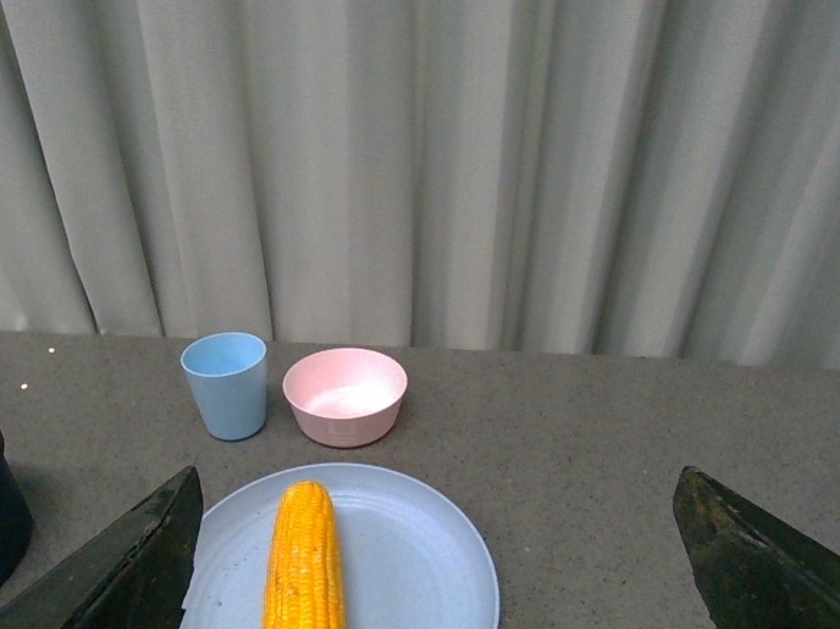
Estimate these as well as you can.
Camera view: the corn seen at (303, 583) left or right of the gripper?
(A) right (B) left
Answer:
B
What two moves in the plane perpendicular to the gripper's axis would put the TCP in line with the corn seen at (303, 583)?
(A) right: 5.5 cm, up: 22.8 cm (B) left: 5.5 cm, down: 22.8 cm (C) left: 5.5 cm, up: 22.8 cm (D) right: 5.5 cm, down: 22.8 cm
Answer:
B
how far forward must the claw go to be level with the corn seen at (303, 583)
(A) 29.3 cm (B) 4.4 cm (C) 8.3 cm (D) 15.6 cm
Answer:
D
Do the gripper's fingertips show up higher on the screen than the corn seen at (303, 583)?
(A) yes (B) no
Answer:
A
